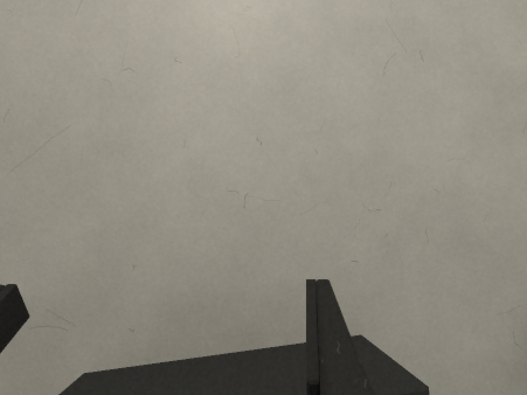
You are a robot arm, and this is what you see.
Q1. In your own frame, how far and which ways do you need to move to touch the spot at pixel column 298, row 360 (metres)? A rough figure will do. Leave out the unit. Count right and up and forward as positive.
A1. [+0.03, -0.09, +0.07]

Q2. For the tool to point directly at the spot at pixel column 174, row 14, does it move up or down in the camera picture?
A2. up

